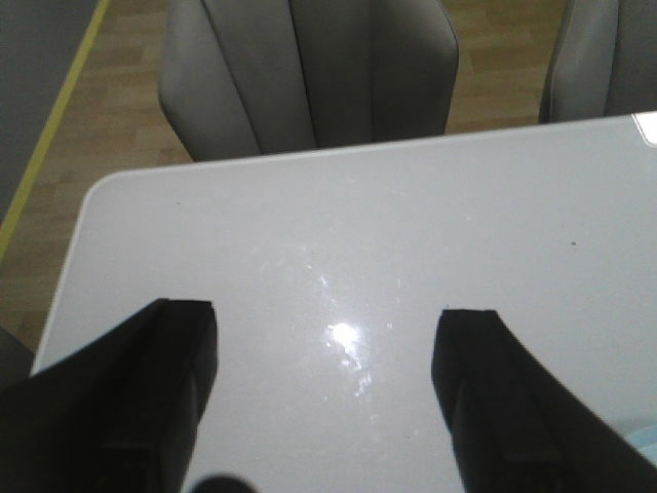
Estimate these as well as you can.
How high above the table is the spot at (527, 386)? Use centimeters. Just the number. 42.7
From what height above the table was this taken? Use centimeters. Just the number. 51.7
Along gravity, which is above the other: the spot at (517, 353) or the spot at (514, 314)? spot at (517, 353)
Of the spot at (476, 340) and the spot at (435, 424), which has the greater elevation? spot at (476, 340)
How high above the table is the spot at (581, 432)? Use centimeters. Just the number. 43.4
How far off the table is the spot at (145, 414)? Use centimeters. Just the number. 43.9
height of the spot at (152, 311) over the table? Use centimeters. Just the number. 42.8
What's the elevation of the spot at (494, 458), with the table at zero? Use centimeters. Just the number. 43.3
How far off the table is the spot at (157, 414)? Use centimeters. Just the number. 43.8
